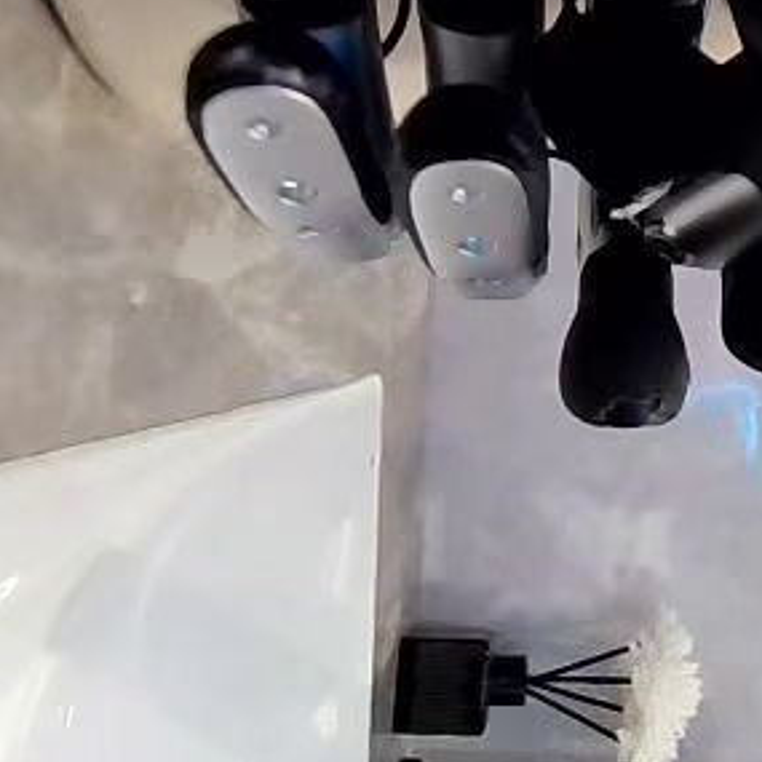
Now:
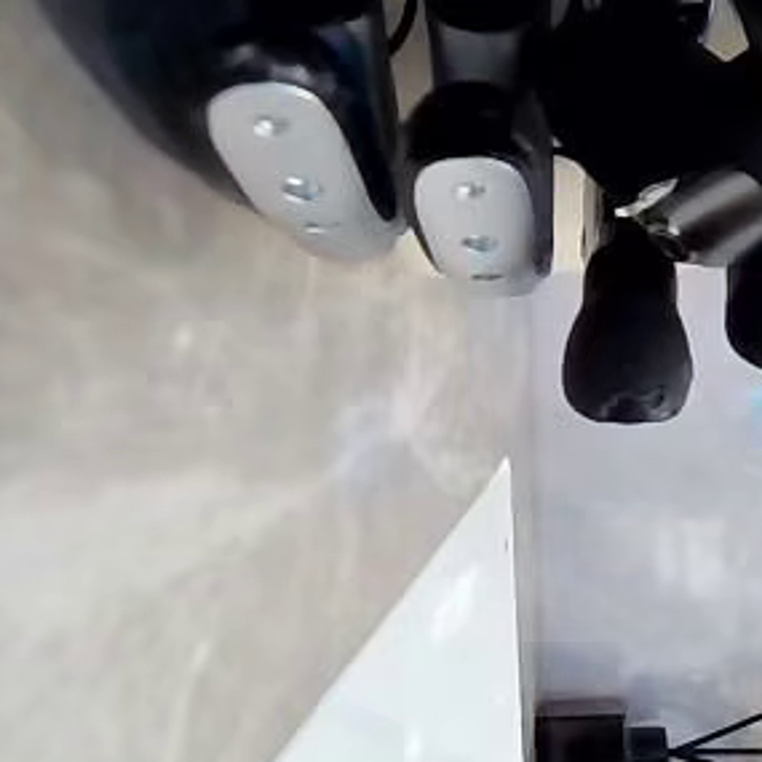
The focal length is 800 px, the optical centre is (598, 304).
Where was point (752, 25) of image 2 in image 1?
on the gripper
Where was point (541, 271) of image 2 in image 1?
on the gripper
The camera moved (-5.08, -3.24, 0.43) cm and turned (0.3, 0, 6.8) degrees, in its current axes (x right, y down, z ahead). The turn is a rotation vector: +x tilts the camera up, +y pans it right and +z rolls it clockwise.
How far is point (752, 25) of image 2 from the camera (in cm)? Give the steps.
Match in image 1: it moves with the camera, so can't triangulate
Estimated depth ≈ 6.5 cm
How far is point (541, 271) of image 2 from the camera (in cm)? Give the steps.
Match in image 1: it moves with the camera, so can't triangulate
Estimated depth ≈ 11.7 cm
